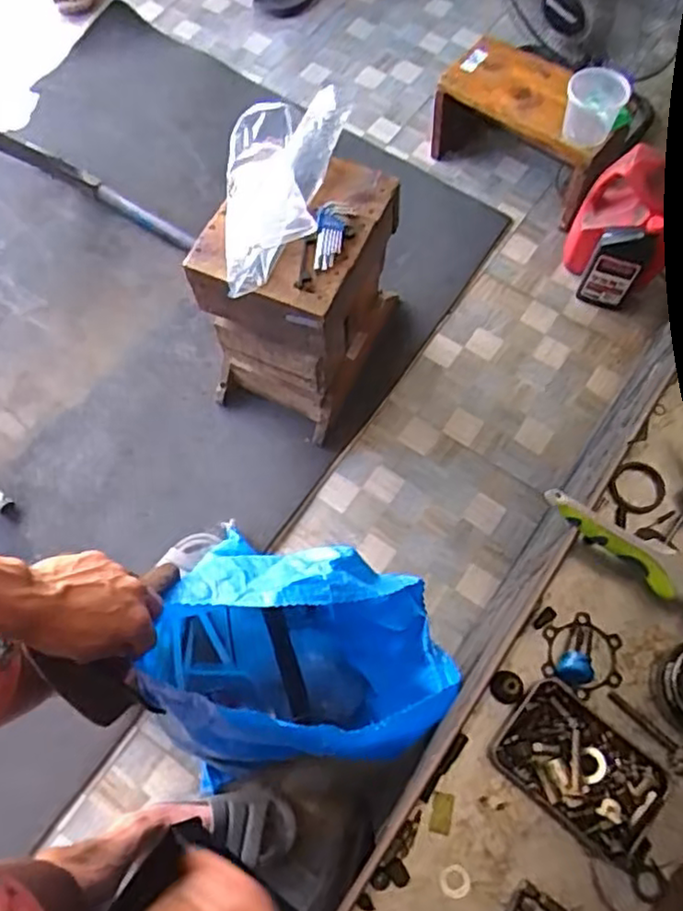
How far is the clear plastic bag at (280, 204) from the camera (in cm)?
109.5
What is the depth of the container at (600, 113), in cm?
137.5
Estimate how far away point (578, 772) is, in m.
0.373
